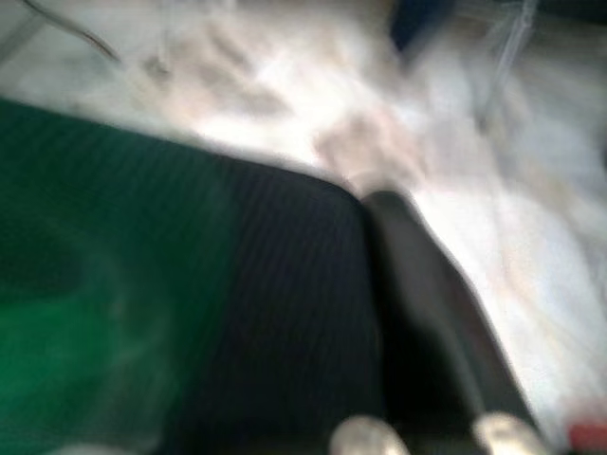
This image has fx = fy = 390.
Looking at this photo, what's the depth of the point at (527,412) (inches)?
I'd say 2.4 inches.

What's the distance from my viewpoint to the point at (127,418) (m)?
0.052 meters from the camera.

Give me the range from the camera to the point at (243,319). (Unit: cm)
I'd estimate 6.3 centimeters.

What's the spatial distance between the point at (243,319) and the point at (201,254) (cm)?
Best guess: 1.3 centimeters.

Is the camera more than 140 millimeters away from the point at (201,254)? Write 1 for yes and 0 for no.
0

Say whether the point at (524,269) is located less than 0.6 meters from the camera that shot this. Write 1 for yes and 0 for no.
0

